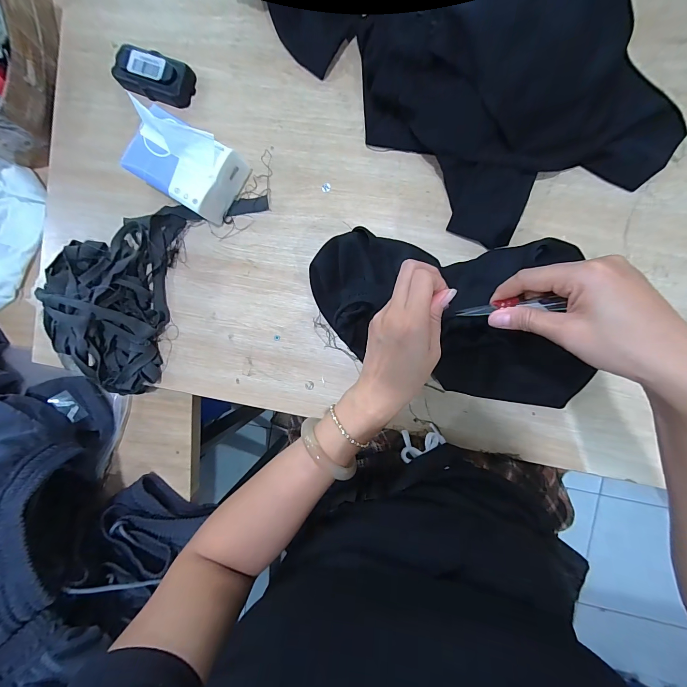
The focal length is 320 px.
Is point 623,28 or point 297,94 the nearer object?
point 623,28

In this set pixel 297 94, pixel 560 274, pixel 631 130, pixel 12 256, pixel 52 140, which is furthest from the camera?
pixel 12 256

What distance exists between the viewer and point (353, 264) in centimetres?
36.8

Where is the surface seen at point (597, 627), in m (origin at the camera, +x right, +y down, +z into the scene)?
(0.865, 0.965, 1.085)

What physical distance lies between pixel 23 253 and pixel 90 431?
0.994ft

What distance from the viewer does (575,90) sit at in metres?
0.300

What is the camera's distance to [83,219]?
0.464 m

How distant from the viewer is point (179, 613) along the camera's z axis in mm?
233

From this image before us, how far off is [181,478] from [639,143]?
2.413 ft

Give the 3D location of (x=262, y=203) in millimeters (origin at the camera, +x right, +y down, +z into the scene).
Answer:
(-107, -186, 423)

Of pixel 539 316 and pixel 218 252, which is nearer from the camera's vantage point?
pixel 539 316

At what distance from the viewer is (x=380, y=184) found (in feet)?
1.317

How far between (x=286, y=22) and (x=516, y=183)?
344 millimetres

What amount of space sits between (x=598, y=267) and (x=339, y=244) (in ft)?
0.780

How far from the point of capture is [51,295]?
1.299ft

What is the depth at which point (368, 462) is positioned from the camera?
1.209 ft

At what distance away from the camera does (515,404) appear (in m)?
0.397

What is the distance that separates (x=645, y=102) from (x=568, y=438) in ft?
1.261

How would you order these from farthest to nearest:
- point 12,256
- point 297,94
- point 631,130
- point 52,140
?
point 12,256 → point 52,140 → point 297,94 → point 631,130

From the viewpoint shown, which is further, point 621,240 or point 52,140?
point 52,140

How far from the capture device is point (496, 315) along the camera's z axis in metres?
0.264

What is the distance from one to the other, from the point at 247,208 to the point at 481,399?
15.43 inches

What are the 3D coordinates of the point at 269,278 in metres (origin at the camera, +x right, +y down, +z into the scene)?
(-0.099, -0.087, 0.427)
